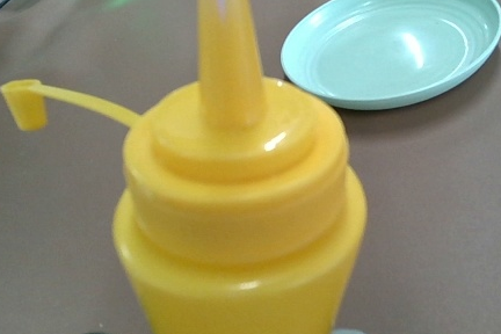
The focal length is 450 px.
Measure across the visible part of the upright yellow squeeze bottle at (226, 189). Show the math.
Physical size: about 4.5 cm
Opposite edges: (117, 251), (342, 124)
Size in the image = sqrt((342 - 117)^2 + (251 - 124)^2) = 258 px
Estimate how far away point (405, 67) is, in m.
0.394
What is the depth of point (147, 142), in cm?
7.5
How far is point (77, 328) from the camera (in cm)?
30.1
